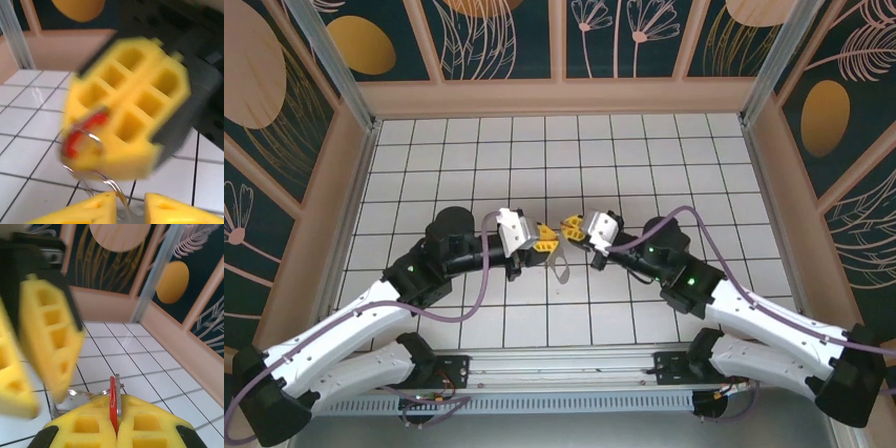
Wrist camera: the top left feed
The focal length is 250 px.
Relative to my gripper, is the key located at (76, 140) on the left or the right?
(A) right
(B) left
(B)
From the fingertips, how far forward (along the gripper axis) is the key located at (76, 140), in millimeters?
13 mm
